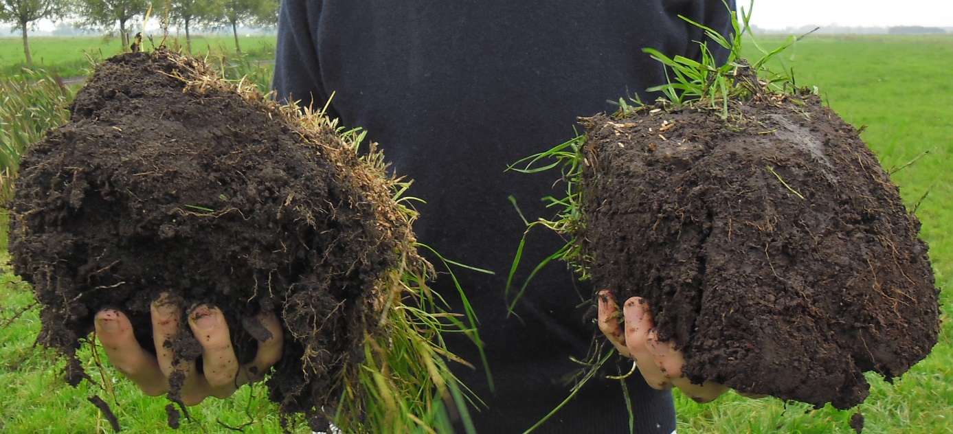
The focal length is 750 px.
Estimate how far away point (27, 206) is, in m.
0.346
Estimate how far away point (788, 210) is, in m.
0.340
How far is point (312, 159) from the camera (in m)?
0.372
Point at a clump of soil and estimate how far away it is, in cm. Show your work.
Position in the image: (761, 246)
Edge pixels: (587, 138), (927, 349)
Size in the image = √((927 − 587)² + (349 − 138)²) = 400 px
Actual size ≈ 18.5 cm
Distance from the camera = focal length × actual size / size in the image = 750 × 18.5 / 400 = 34.7 cm
